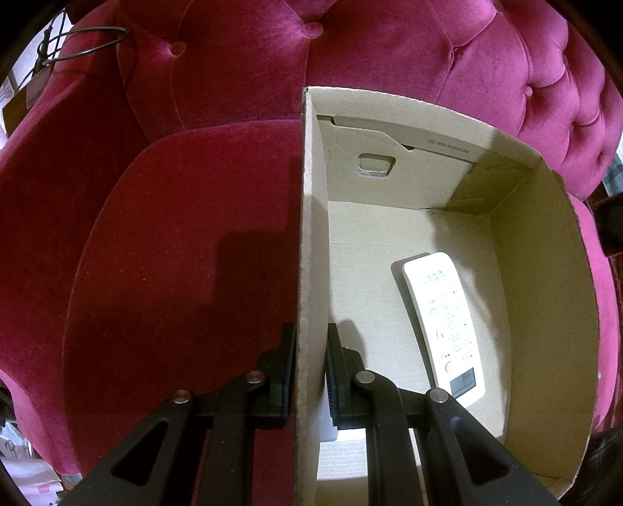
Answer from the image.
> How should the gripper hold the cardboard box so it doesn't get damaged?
Pinch the wall gently, without crushing it.
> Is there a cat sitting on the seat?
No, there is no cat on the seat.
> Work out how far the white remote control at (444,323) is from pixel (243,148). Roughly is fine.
~278 mm.
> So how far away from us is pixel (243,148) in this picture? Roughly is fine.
~257 mm.
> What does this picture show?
A black gripper is closed around one wall of an open cardboard box with a white remote control inside, set on a tufted red and pink velvet seat.
